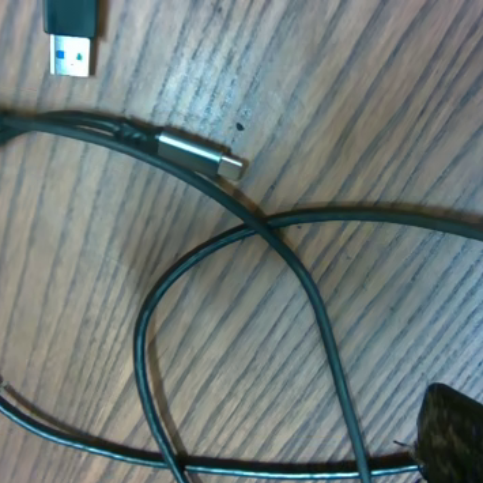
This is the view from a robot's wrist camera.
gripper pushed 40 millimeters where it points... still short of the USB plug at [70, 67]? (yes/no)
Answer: Yes.
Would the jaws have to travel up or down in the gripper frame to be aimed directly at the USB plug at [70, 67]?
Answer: up
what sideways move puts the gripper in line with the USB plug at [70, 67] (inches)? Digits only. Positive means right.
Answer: -1.8
